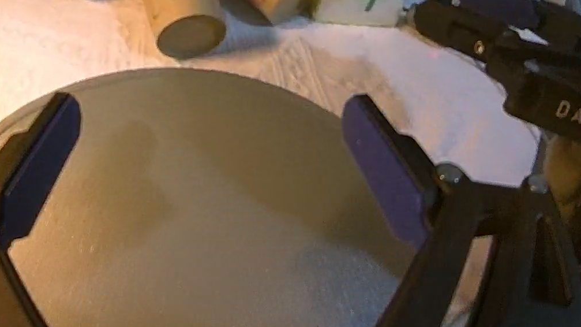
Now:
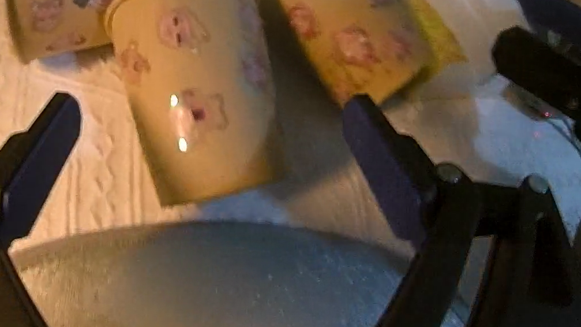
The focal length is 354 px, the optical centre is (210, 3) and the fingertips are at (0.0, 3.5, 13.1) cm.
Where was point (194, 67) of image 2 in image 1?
out of view
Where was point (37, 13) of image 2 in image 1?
out of view
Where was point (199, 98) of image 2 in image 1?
out of view
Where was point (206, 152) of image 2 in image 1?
out of view
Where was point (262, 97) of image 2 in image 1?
out of view
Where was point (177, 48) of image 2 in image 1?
out of view
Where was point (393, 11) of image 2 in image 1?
out of view
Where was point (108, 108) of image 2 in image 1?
[127, 16]
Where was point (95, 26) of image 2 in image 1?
out of view
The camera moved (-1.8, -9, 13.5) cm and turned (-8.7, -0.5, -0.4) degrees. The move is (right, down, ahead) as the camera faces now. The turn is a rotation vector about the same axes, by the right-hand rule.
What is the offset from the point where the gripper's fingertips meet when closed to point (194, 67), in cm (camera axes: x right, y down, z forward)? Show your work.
In image 1: out of view, so can't triangulate
Estimated depth ≈ 12.4 cm
Right of the camera = (x - centre x) * depth / focal length = (194 - 210) * 12.4 / 354 = -0.6 cm
Down from the camera = (y - centre y) * depth / focal length = (67 - 3) * 12.4 / 354 = 2.2 cm
From the fingertips = (right, down, depth) - fingertips = (-0.6, 2.2, 12.4) - (0.0, 3.5, 13.1) = (-0.6, -1.3, -0.7) cm
Between the fingers? maybe
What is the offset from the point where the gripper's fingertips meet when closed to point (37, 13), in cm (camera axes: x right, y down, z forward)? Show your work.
In image 1: out of view, so can't triangulate
Estimated depth ≈ 14.5 cm
Right of the camera ≈ -7.7 cm
Down from the camera ≈ 0.5 cm
From the fingertips = (right, down, depth) - fingertips = (-7.7, 0.5, 14.5) - (0.0, 3.5, 13.1) = (-7.7, -3.0, 1.4) cm
Between the fingers? no
